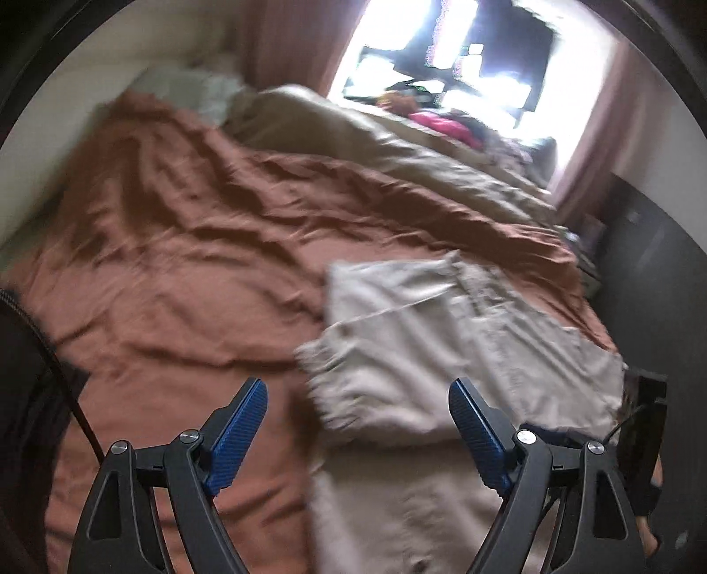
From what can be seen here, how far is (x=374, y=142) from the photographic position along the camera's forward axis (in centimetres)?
84.6

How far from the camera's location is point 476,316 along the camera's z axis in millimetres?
467

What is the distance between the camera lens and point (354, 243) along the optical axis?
0.559m

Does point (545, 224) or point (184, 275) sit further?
point (545, 224)

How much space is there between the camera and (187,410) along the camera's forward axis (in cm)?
23.1

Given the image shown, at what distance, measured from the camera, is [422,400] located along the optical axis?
0.998 feet

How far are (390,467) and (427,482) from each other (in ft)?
0.149

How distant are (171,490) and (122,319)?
349 mm

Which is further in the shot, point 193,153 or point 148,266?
point 193,153

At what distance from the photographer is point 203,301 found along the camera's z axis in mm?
342

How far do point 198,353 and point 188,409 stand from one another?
7.4 cm

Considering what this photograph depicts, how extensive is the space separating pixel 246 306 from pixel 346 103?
1491mm

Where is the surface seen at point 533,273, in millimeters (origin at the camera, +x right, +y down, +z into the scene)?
(555, -101, 706)

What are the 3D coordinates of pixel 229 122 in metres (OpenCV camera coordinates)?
(-0.400, -0.591, 0.661)

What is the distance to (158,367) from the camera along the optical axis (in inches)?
9.83

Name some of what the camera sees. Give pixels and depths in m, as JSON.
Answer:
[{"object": "tan duvet", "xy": [398, 146], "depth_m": 0.887}, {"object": "sheet", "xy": [177, 247], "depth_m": 0.397}, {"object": "jacket", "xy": [442, 353], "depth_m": 0.387}]

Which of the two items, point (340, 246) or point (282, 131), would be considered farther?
point (282, 131)

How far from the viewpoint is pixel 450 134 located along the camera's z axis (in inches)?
51.40
